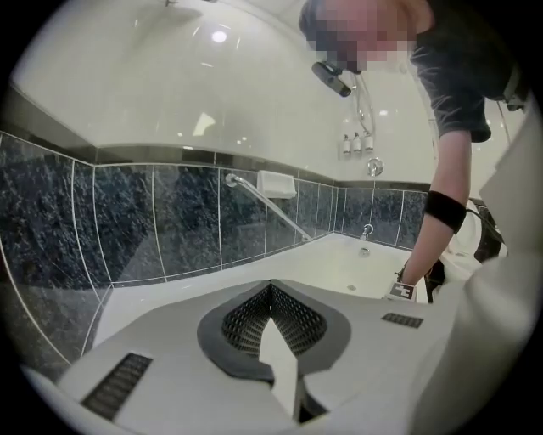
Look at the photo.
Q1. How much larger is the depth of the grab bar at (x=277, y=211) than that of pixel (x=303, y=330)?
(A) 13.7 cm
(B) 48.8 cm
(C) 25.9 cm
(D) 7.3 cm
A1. B

